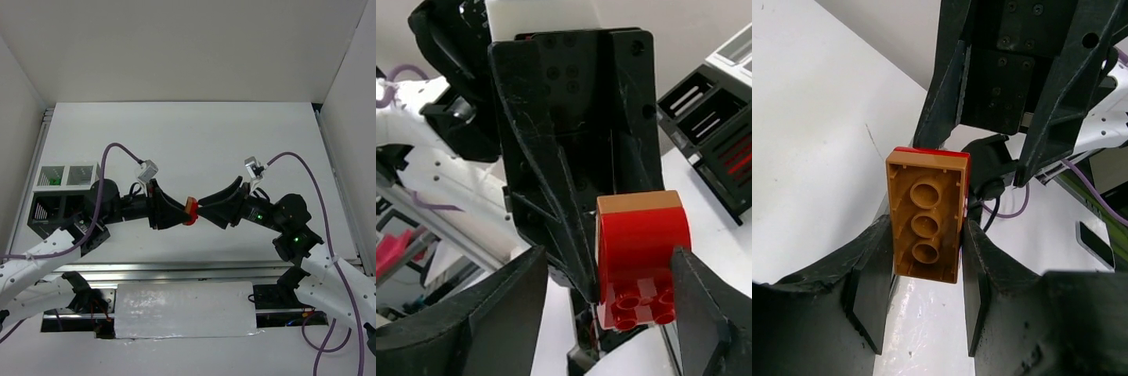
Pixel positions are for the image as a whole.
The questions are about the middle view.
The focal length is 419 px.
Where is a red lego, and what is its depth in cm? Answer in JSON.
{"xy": [642, 258], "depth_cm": 14.8}
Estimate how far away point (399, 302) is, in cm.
243.5
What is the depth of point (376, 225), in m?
1.376
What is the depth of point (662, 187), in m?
0.200
